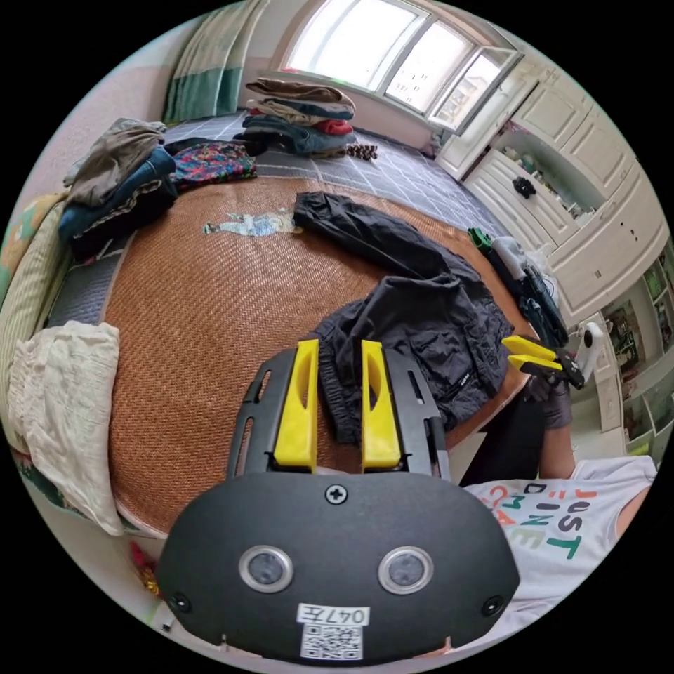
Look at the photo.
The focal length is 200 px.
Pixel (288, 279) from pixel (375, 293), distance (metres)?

about 0.136 metres

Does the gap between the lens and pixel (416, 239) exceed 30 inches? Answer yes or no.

no

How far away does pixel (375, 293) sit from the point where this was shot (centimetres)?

about 28.7 centimetres

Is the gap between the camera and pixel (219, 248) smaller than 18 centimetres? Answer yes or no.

no

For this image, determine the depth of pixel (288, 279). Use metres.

about 0.290 metres

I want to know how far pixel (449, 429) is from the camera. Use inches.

about 10.8 inches

